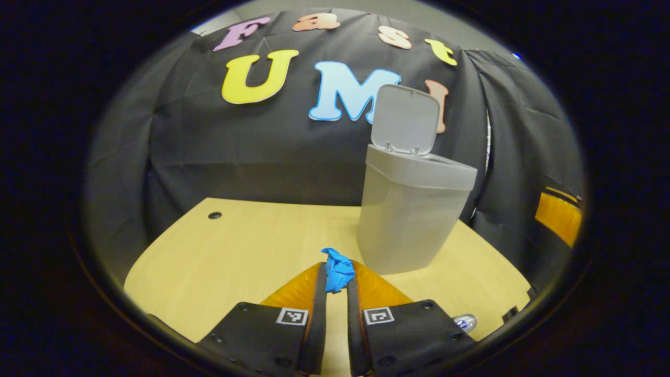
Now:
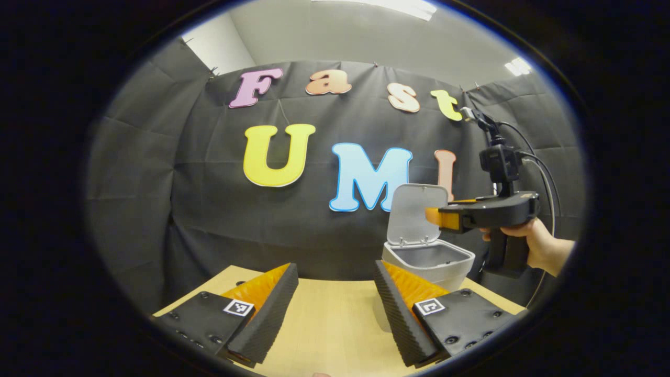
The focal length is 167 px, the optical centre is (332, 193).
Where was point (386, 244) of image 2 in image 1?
[371, 145]
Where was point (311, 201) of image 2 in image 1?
[290, 114]
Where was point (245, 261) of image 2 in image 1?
[221, 190]
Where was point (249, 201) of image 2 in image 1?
[225, 122]
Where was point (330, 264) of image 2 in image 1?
[309, 184]
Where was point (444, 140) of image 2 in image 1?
[436, 74]
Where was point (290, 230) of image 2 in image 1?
[267, 146]
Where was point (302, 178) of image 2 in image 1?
[282, 92]
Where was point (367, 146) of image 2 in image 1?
[353, 66]
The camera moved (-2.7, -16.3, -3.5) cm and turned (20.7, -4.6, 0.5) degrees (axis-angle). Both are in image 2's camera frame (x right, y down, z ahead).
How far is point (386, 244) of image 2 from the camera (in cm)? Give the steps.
In image 1: (371, 145)
Lens distortion: too large to triangulate
Depth by eye ≈ 48.8 cm
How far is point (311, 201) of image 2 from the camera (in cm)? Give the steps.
In image 1: (290, 114)
Lens distortion: too large to triangulate
Depth by eye ≈ 72.0 cm
